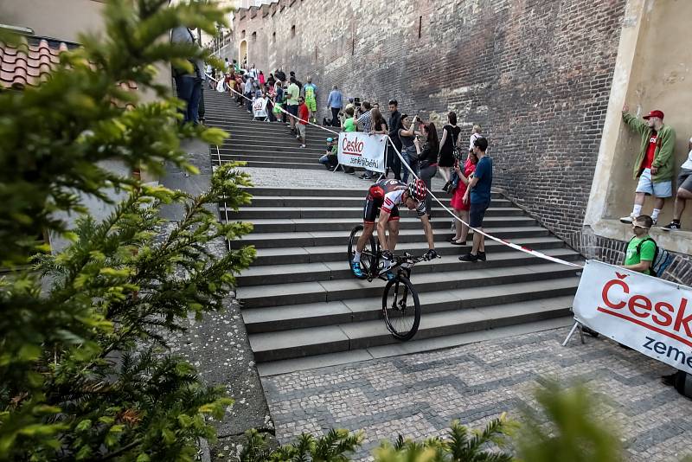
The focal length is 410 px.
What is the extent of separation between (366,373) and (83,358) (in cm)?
369

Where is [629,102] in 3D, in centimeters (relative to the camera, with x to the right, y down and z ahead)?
(534, -242, 764)

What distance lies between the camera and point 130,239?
1.50 metres

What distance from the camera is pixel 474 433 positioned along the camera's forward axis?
4.28 feet

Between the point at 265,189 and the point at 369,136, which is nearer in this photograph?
the point at 265,189

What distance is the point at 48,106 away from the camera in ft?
2.02

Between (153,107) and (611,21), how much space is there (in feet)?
31.7

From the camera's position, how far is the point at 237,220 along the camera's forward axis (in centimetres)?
673

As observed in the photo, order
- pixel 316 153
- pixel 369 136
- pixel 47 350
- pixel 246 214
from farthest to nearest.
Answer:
pixel 316 153
pixel 369 136
pixel 246 214
pixel 47 350

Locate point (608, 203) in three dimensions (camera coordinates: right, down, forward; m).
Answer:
(5.21, -0.54, 8.05)

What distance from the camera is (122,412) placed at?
1.54 metres

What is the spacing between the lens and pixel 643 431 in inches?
151

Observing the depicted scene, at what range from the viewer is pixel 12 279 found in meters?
1.02

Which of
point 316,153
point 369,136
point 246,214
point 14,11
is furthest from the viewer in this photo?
point 316,153

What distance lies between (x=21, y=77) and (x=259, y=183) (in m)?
4.51

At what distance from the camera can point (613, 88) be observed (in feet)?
25.4

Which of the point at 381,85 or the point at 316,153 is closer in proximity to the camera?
the point at 316,153

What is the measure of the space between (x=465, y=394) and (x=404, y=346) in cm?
109

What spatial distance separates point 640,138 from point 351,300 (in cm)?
650

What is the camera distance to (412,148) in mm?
9125

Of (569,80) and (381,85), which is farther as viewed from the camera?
(381,85)

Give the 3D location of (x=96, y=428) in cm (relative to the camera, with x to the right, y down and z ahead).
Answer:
(-89, 70, 144)

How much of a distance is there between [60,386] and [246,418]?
1.93 m
